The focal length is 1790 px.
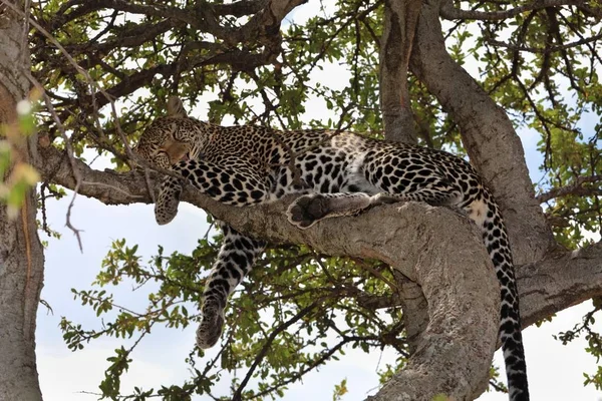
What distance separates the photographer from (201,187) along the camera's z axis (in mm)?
14523

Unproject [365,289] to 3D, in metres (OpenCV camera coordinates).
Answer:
(0.70, 0.96, 19.39)

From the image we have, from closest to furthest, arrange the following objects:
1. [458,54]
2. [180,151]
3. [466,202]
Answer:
[466,202] < [180,151] < [458,54]

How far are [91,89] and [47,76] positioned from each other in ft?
23.9

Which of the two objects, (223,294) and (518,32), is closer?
(223,294)

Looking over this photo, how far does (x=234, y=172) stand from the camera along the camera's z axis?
1491cm

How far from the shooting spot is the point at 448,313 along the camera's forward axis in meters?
9.47

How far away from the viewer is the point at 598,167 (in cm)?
1977

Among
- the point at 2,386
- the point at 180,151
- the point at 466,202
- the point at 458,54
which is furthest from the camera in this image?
the point at 458,54

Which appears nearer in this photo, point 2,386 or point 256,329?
point 2,386

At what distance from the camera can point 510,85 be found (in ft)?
67.6

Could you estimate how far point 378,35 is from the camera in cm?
2120

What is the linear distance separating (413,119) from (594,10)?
8.32ft

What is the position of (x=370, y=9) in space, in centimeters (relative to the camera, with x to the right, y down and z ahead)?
(69, -190, 1781)

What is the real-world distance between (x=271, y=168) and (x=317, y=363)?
5.86ft

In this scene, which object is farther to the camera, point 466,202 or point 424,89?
point 424,89

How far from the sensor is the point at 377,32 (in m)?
21.4

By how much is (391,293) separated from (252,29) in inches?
135

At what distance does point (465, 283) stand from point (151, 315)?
6.64m

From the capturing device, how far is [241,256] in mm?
15789

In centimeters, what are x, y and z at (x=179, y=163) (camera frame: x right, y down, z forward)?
(-103, -31, 1509)

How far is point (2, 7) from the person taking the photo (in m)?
8.99

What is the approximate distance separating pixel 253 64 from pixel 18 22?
7.05 m
